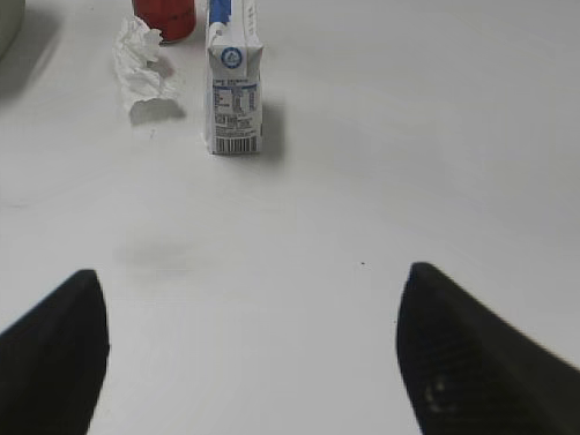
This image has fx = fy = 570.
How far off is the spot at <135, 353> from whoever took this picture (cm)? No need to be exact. approx. 34 cm
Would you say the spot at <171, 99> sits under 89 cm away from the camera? yes
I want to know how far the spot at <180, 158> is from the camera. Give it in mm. approx. 434 mm
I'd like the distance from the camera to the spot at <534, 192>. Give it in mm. approx. 441 mm
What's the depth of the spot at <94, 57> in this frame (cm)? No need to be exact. approx. 49 cm
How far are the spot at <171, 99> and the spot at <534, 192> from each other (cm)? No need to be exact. approx. 30 cm
